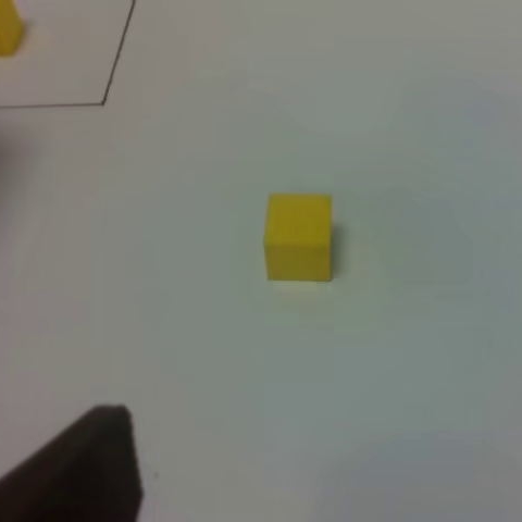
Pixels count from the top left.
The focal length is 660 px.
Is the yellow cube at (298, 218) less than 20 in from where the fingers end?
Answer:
yes
